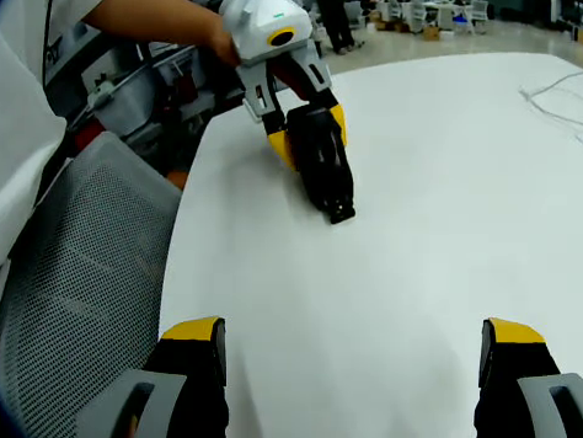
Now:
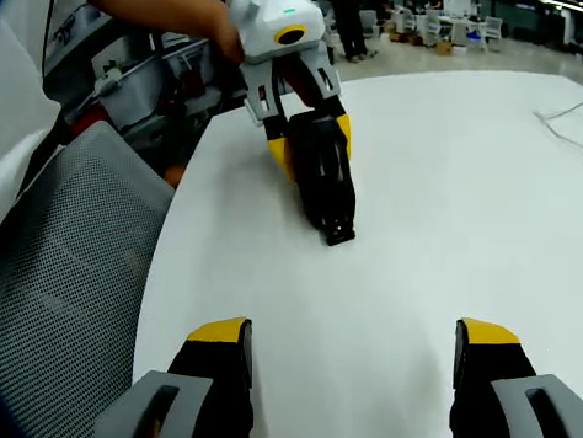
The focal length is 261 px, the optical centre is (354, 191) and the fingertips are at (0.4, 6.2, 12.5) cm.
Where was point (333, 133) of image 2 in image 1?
[328, 123]
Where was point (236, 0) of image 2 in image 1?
[229, 9]
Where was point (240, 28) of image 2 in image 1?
[234, 35]
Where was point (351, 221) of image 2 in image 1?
[351, 200]
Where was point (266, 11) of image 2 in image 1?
[257, 17]
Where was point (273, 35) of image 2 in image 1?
[266, 38]
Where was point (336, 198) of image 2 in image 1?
[335, 182]
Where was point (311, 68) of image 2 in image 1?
[303, 65]
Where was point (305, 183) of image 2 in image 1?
[306, 171]
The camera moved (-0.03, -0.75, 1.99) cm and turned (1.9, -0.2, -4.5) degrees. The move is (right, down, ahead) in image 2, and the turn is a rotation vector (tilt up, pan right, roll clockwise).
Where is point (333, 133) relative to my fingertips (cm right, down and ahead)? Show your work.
Match in image 1: (328, 123)
Lens distortion: small
Without the rotation = (328, 123) rotated by (-1.9, 0.2, 4.5) degrees = (334, 130)
Shift in y = 130 − 133 = -3 px, too small to triangulate
Depth ≈ 21.1 cm
Right of the camera = (x − centre x) × depth ÷ focal length = (333 − 354) × 21.1 ÷ 261 = -1.7 cm
Down from the camera = (y − centre y) × depth ÷ focal length = (133 − 191) × 21.1 ÷ 261 = -4.7 cm
Offset = (right, down, depth) − fingertips = (-1.7, -4.7, 21.1) − (0.4, 6.2, 12.5) = (-2.1, -10.9, 8.6) cm
Between the fingers? no
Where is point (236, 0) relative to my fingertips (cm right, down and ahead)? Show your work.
Match in image 1: (229, 9)
Lens distortion: too large to triangulate
Depth ≈ 16.1 cm
Right of the camera ≈ -10.0 cm
Down from the camera ≈ -16.3 cm
Offset = (right, down, depth) − fingertips = (-10.0, -16.3, 16.1) − (0.4, 6.2, 12.5) = (-10.4, -22.5, 3.6) cm
Between the fingers? no
